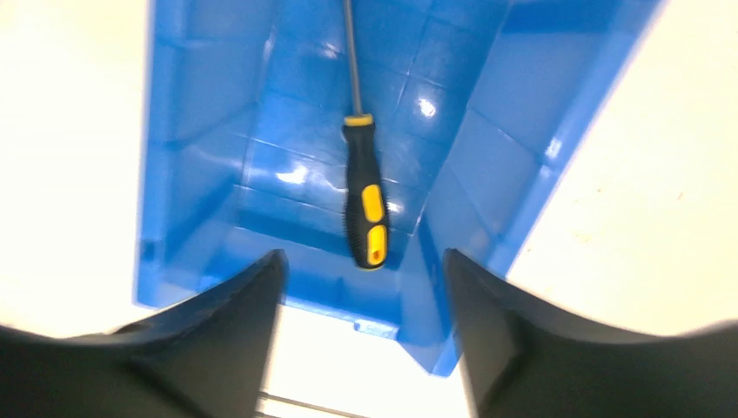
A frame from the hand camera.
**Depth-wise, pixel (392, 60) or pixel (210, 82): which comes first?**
That would be pixel (210, 82).

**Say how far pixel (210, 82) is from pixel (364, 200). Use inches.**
About 4.3 in apart.

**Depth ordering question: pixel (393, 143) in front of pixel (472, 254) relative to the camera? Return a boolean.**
False

